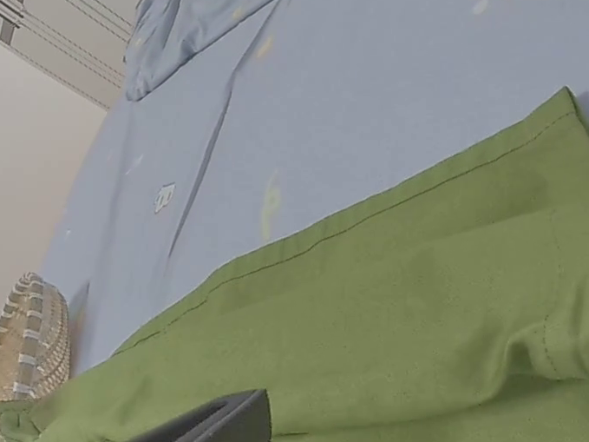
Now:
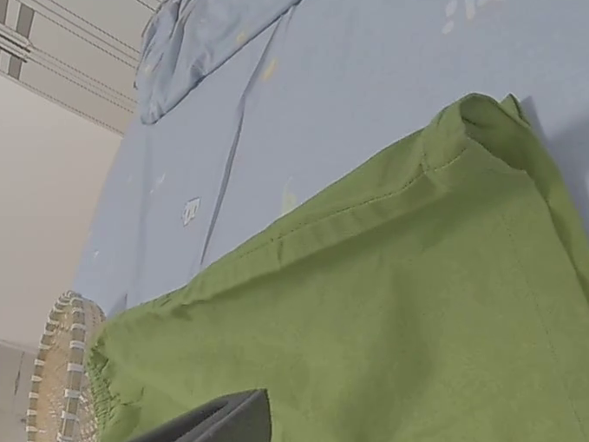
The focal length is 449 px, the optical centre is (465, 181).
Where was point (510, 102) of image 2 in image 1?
[565, 96]
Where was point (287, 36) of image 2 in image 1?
[287, 13]
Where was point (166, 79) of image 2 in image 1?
[156, 54]
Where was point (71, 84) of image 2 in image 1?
[62, 54]
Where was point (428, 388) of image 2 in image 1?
out of view
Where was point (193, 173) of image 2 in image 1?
[170, 155]
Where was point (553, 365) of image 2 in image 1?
out of view
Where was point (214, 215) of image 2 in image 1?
[187, 205]
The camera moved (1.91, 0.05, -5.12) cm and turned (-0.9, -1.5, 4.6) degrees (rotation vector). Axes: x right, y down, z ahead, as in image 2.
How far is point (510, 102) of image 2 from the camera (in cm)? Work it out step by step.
Same point in image 1: (565, 96)
Lens distortion: small
Without the rotation = (565, 96) rotated by (0.9, 1.5, -4.6) degrees = (570, 80)
Shift in x = 570 - 510 = 60 px
Pixels from centre = 570 - 465 = 105 px
Depth = (focal length × move right - pixels from centre × move ahead) / shift = (449 × 1.91 - 105 × (-5.12)) / 60 = (857.59 - (-537.6)) / 60 = 1395.19 / 60 = 23.3 cm
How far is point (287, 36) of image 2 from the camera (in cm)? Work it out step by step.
Same point in image 1: (287, 13)
Lens distortion: too large to triangulate
Depth by eye ≈ 50.8 cm
